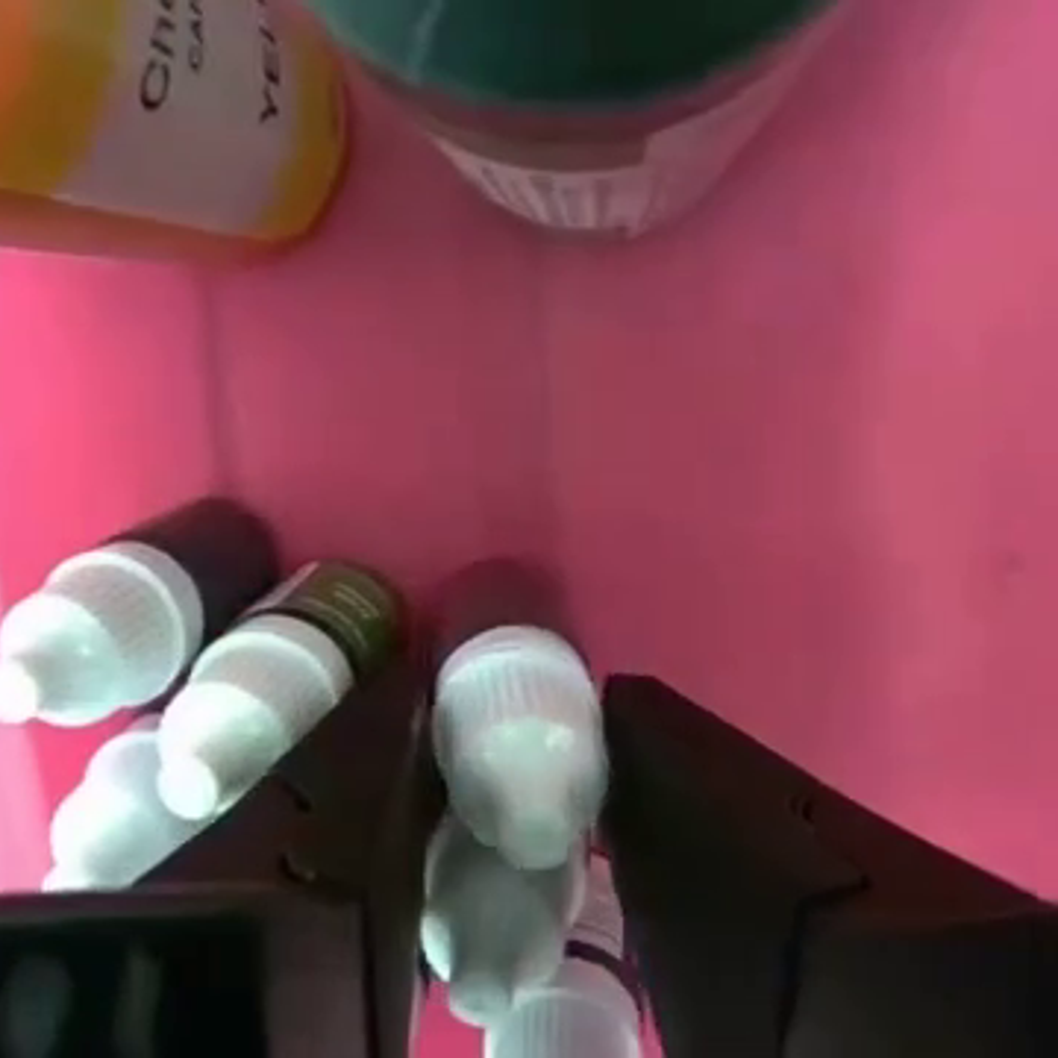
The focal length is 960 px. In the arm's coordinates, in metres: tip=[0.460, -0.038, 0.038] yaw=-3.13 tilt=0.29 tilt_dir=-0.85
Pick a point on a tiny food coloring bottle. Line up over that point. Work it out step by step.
Tiny food coloring bottle: at (509, 706)
Where the gripper would land: (522, 703)
Offset right in the picture ≈ 0.001 m
Offset up in the picture ≈ 0.007 m
Picture right, in the arm's axes = (cos(yaw), sin(yaw)) = (cos(-3.13), sin(-3.13)) = (-1.000, -0.012)
Picture up, in the arm's axes = (-sin(yaw), cos(yaw)) = (0.012, -1.000)
Move = offset right · picture right + offset up · picture up = 0.001 · (-1.000, -0.012) + 0.007 · (0.012, -1.000) = (-0.001, -0.007) m
Goal = tip + move = (0.460, -0.038) + (-0.001, -0.007) = (0.459, -0.045) m
Length of the move = √((-0.001)² + (-0.007)²) = 0.007 m
Lined up to begin with (within 0.02 m)? 0.007 < 0.02, so yes
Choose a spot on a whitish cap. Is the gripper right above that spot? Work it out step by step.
Whitish cap: at (515, 771)
Where the gripper would land: (522, 703)
Offset right in the picture ≈ 0.002 m
Offset up in the picture ≈ 0.002 m
Picture right, in the arm's axes = (cos(yaw), sin(yaw)) = (cos(-3.13), sin(-3.13)) = (-1.000, -0.012)
Picture up, in the arm's axes = (-sin(yaw), cos(yaw)) = (0.012, -1.000)
Move = offset right · picture right + offset up · picture up = 0.002 · (-1.000, -0.012) + 0.002 · (0.012, -1.000) = (-0.002, -0.002) m
Goal = tip + move = (0.460, -0.038) + (-0.002, -0.002) = (0.458, -0.040) m
Length of the move = √((-0.002)² + (-0.002)²) = 0.003 m
Lined up (within 0.02 m)? 0.003 < 0.02, so yes
